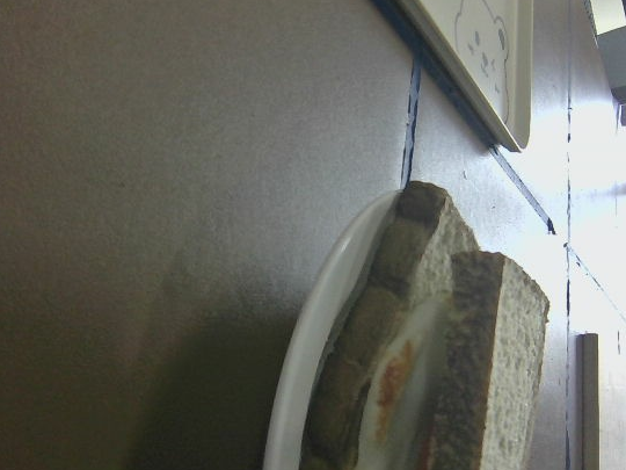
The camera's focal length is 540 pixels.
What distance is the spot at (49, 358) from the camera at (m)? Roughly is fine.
0.12 m
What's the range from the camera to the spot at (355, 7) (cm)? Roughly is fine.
24 cm
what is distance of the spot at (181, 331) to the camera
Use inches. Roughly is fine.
6 in
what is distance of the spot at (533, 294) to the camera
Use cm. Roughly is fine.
21 cm
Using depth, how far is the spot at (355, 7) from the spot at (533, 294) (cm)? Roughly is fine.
14 cm
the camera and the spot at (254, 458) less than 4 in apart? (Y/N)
N
